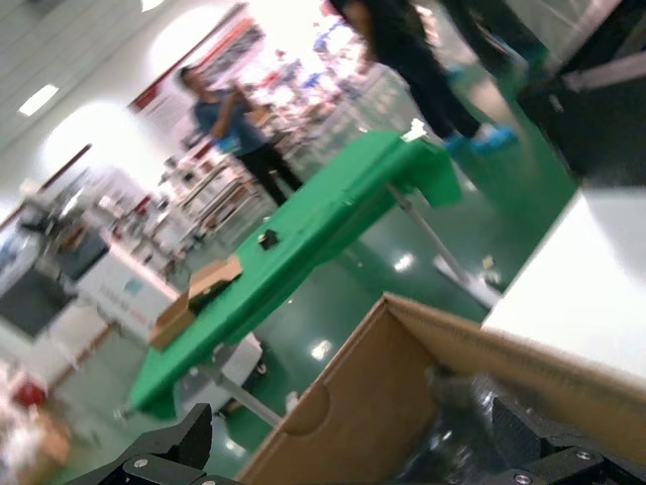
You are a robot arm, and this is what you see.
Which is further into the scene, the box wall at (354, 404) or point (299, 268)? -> Point (299, 268).
